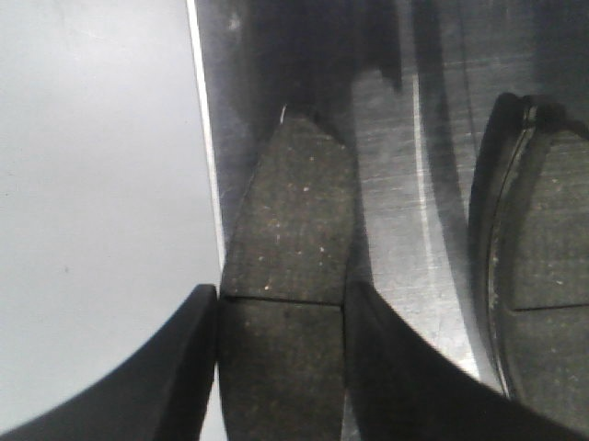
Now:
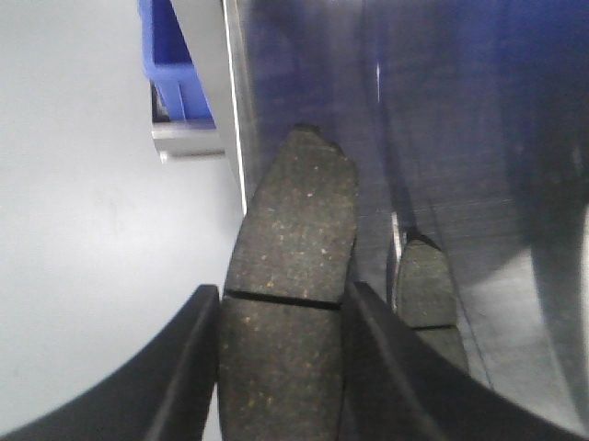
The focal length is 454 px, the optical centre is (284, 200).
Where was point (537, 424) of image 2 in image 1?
on the gripper
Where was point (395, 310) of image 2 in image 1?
[500, 274]
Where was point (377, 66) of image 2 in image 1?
out of view
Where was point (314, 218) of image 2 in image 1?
moved
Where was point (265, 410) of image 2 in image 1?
moved
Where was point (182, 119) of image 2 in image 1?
out of view
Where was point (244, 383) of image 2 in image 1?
moved
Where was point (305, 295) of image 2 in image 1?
moved
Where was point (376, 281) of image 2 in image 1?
[464, 211]
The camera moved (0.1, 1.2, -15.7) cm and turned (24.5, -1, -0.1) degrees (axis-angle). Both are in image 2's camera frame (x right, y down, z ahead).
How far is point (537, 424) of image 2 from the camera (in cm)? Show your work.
Match in image 1: it moves with the camera, so can't triangulate
Estimated depth ≈ 6.3 cm
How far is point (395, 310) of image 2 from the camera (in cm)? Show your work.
Match in image 1: (500, 274)
Lens distortion: small
Corrected for the turn = (500, 274) rotated by (-24.5, 1, 0.1) degrees = (551, 506)
Shift in y = 506 − 310 = 196 px
Pixels from centre = 506 − 200 = 306 px
Depth = (focal length × move down − pixels from centre × move ahead) ÷ shift = (454 × 1.2 − 306 × (-15.7)) ÷ 196 = (544.8 − (-4804.2)) ÷ 196 = 5349 ÷ 196 = 27.3 cm
